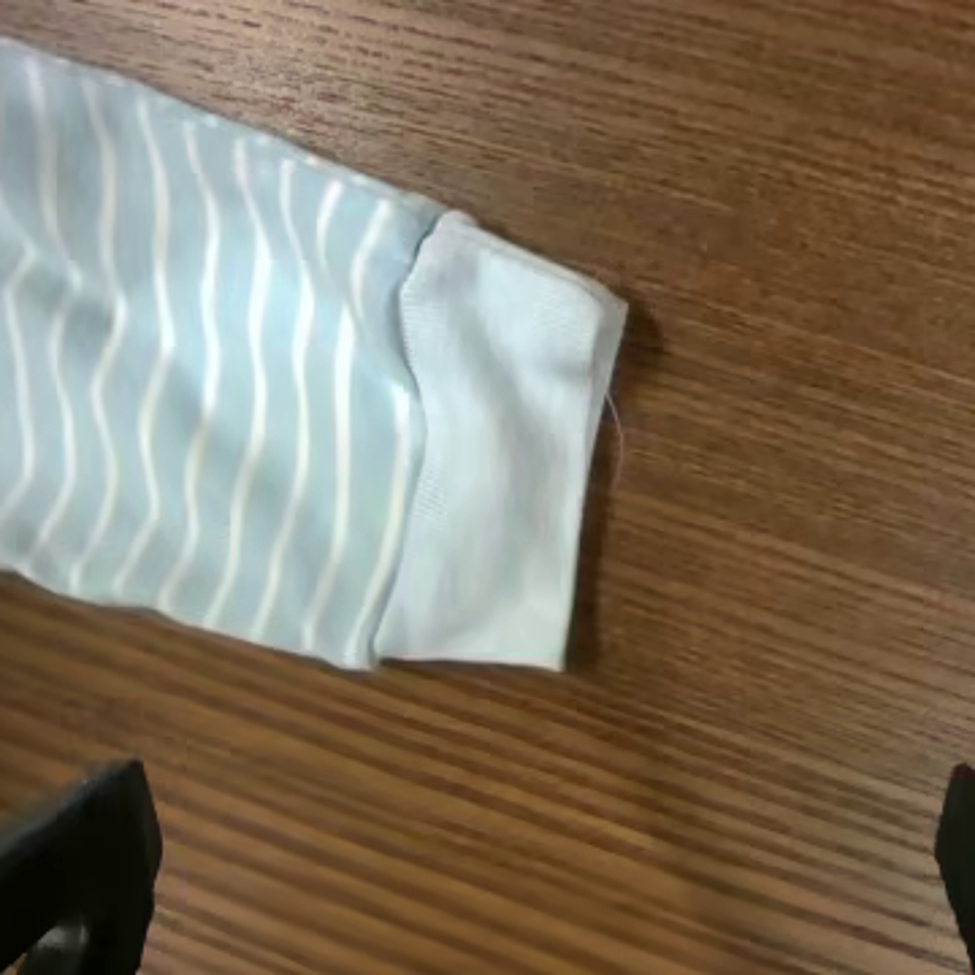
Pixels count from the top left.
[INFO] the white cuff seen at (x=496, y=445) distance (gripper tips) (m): 0.07
